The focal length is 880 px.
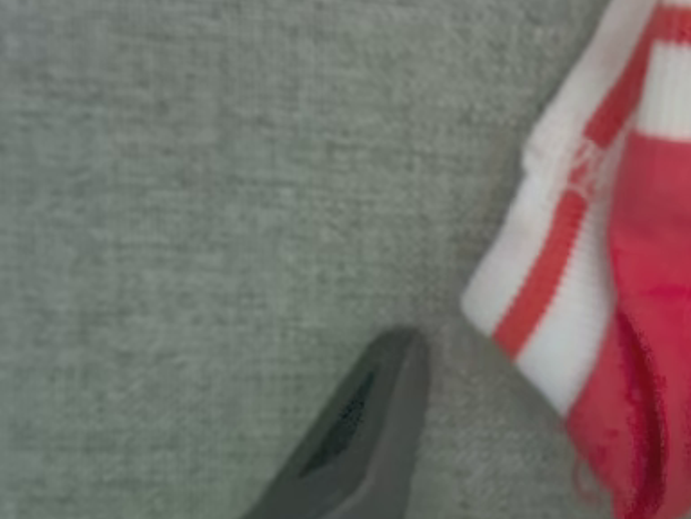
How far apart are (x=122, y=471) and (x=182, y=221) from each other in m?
0.028

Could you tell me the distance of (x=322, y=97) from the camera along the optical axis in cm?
9.7

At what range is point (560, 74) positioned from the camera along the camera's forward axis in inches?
3.75

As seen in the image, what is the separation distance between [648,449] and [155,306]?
0.185 ft

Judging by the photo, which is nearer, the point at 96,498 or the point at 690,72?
the point at 690,72

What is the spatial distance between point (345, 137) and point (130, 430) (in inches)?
1.56

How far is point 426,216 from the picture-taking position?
0.098 m

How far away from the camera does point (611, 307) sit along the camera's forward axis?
0.305 ft

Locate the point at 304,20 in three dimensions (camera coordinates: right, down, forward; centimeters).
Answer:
(-0.4, -2.5, 9.7)

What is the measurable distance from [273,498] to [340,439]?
10 mm

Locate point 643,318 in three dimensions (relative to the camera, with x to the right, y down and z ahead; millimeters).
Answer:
(32, 6, 91)

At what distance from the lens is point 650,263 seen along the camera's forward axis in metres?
0.091

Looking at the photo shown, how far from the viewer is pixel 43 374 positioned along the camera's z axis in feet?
0.336

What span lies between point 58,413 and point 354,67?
4.9cm

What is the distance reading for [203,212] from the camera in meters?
0.100

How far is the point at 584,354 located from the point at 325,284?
29mm

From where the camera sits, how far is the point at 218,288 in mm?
100

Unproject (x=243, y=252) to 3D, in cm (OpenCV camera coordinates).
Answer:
(-1.0, -0.1, 10.0)

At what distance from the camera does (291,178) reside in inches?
3.87
